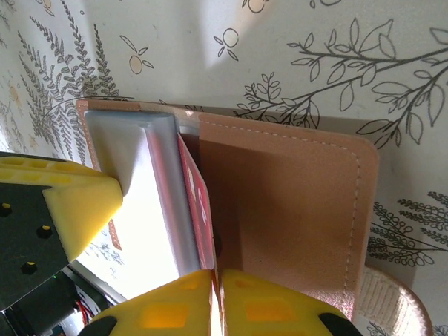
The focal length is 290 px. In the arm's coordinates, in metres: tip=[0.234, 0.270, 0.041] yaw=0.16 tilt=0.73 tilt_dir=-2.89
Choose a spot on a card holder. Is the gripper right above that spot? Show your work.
Card holder: pixel (292, 189)
Where the gripper would land: (263, 239)
Gap right in the picture ~ 0.009 m
Gap up in the picture ~ 0.026 m
Picture right, in the arm's axes = (cos(yaw), sin(yaw)) = (cos(0.16), sin(0.16)) = (0.987, 0.159)
Picture up, in the arm's axes = (-sin(yaw), cos(yaw)) = (-0.159, 0.987)
Move = gap right * picture right + gap up * picture up = 0.009 * (0.987, 0.159) + 0.026 * (-0.159, 0.987) = (0.005, 0.027) m
Goal = tip + move = (0.234, 0.270) + (0.005, 0.027) = (0.239, 0.297) m
Distance to move = sqrt(0.005**2 + 0.027**2) = 0.027 m
Lined up (within 0.02 m)? 0.027 >= 0.02, so no
